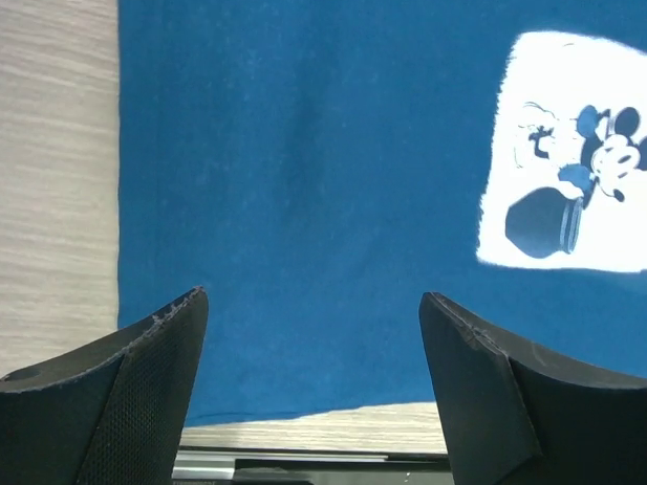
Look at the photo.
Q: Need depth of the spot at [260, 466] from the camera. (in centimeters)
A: Somewhere near 34.0 centimeters.
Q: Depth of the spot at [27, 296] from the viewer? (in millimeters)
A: About 282 millimeters.
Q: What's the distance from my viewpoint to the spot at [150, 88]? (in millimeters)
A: Somewhere near 268 millimeters.
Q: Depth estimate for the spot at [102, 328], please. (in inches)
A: Depth: 11.6 inches.
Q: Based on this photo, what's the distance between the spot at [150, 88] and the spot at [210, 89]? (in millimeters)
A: That's roughly 38 millimeters.
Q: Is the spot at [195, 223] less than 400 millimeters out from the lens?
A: Yes
